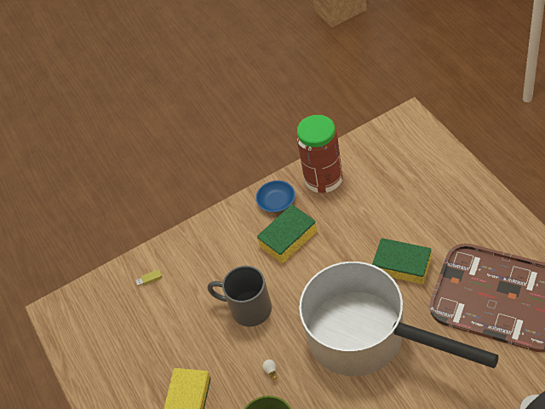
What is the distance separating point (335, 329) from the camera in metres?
1.521

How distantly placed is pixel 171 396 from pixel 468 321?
51.9 centimetres

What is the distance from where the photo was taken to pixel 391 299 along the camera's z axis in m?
1.510

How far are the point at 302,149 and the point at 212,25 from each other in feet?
5.044

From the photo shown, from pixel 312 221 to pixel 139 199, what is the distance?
1.094 metres

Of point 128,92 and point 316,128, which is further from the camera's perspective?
point 128,92

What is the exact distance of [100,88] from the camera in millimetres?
2934

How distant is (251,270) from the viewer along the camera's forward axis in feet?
5.034

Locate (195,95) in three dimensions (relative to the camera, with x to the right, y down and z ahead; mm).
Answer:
(-251, -356, 2849)

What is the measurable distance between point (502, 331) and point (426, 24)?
1636 millimetres

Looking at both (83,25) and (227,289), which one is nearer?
(227,289)

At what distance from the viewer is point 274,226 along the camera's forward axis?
163.5 cm

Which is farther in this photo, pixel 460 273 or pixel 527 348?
pixel 460 273

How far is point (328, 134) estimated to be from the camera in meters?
1.597

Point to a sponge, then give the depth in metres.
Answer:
[287, 233], 1.620 metres

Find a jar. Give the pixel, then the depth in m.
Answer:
[319, 153], 1.610 m

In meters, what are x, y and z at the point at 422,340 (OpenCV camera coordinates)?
(0.237, 0.214, 1.379)

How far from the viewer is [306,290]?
4.836ft

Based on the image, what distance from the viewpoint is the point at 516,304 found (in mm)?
1500
